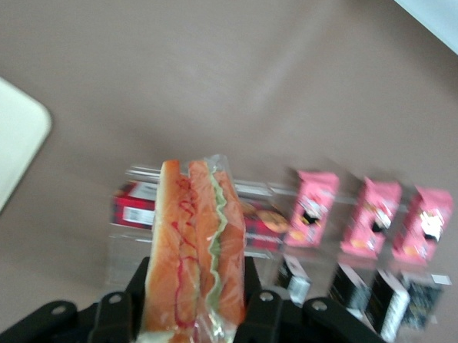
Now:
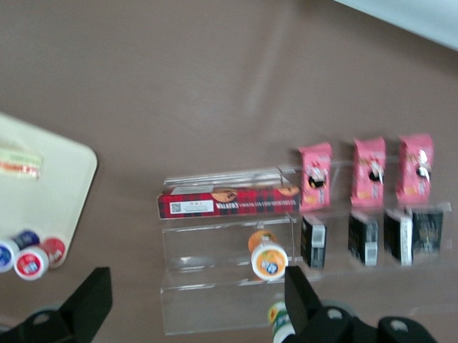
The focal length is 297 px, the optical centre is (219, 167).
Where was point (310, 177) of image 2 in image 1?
[304, 211]
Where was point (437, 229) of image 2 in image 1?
[429, 306]
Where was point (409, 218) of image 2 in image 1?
[404, 291]
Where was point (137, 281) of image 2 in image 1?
[73, 276]
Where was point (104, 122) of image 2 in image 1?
[69, 77]
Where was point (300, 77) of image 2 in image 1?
[325, 84]
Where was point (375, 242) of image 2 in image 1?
[359, 310]
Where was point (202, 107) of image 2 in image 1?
[197, 89]
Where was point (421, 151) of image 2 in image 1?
[436, 211]
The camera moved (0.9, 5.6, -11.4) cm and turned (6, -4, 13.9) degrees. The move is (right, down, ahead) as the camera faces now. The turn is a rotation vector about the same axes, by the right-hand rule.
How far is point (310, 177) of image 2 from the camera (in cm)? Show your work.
Match in image 1: (304, 211)
Lens distortion: small
With the camera's turn undone = (304, 211) rotated by (-6, 4, -13.9) degrees = (341, 219)
Disparity in y = 219 − 177 = 42 px
Pixels from centre = 219 − 167 = 52 px
Depth = (focal length × move down − pixels from centre × move ahead) ÷ disparity = (297 × 5.6 − 52 × (-11.4)) ÷ 42 = (1663.2 − (-592.8)) ÷ 42 = 2256 ÷ 42 = 53.7 cm
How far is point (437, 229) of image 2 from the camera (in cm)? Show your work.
Match in image 1: (429, 306)
Lens distortion: small
With the camera's turn undone = (429, 306) rotated by (-6, 4, -13.9) degrees = (508, 291)
Disparity in x = 508 − 437 = 71 px
Pixels from centre = 508 − 219 = 289 px
Depth = (focal length × move right − pixels from centre × move ahead) ÷ disparity = (297 × 0.9 − 289 × (-11.4)) ÷ 71 = (267.3 − (-3294.6)) ÷ 71 = 3561.9 ÷ 71 = 50.2 cm
